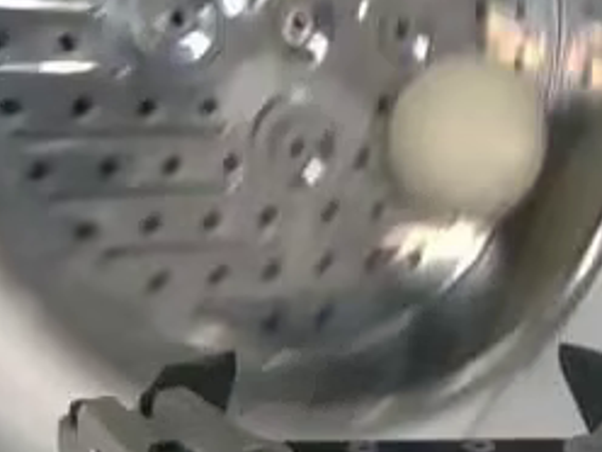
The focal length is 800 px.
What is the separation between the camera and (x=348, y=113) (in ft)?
1.100

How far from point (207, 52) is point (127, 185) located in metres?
0.060

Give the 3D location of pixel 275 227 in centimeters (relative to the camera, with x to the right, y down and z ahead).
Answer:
(-1.0, 0.0, 33.5)

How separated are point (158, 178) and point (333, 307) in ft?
0.311

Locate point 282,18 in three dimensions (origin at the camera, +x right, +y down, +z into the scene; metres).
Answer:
(-0.007, -0.083, 0.317)

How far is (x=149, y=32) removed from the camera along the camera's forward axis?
0.301 metres

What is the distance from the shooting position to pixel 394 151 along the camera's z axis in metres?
0.339

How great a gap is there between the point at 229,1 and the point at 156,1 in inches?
1.10

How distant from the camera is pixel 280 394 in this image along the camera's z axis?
12.98 inches

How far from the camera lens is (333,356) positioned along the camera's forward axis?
350 millimetres

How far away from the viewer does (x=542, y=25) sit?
0.350 meters

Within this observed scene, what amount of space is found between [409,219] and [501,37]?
0.092m

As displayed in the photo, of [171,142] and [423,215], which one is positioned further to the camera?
[423,215]

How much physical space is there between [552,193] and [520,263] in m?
0.035

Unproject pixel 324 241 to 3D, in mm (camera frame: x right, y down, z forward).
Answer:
(11, 6, 343)

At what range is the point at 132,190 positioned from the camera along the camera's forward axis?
0.311m

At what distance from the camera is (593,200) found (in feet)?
1.102

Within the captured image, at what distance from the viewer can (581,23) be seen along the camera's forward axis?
34.1 centimetres

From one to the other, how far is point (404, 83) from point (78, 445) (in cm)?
21.5
